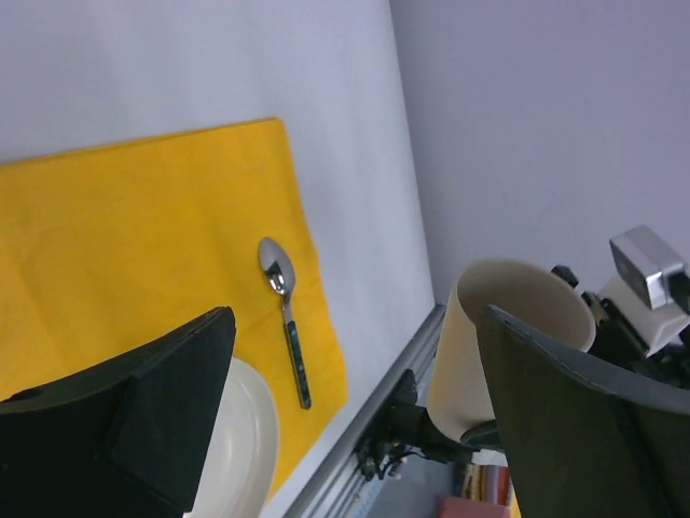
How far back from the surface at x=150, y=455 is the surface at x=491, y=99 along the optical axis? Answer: 60.9 cm
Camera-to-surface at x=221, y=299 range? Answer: 39.4 cm
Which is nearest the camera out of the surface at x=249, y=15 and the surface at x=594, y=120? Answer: the surface at x=249, y=15
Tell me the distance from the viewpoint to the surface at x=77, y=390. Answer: 7.5 cm
